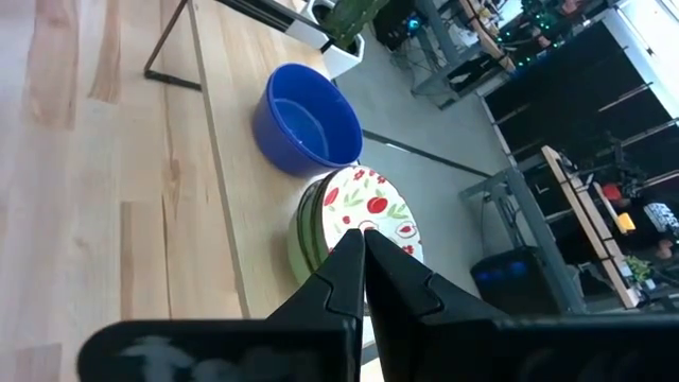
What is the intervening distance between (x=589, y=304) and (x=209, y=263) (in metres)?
2.992

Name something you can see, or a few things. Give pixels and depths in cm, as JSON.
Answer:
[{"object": "white floral mini bowl", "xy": [366, 213], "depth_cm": 32.5}]

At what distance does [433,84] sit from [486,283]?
1.955 metres

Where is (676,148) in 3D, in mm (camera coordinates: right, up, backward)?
(3312, 410, -3341)

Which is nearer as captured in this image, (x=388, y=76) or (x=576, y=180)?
(x=576, y=180)

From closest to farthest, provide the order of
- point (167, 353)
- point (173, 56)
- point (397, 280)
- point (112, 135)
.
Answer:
point (167, 353) < point (397, 280) < point (112, 135) < point (173, 56)

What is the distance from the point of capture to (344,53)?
590 mm

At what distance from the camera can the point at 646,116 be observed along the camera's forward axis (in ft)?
11.458

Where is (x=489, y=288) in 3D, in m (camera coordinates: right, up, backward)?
(1.145, -0.736, -2.582)

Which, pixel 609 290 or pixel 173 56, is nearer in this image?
pixel 173 56

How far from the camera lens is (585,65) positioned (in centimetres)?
385.0

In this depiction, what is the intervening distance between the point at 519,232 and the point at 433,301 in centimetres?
322.4

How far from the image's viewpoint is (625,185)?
8.314 ft

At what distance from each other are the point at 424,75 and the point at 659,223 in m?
2.293

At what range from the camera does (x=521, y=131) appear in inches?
168.08

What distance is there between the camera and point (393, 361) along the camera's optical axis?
7.6 cm

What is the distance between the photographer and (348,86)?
258.1 cm

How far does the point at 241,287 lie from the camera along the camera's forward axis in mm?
268
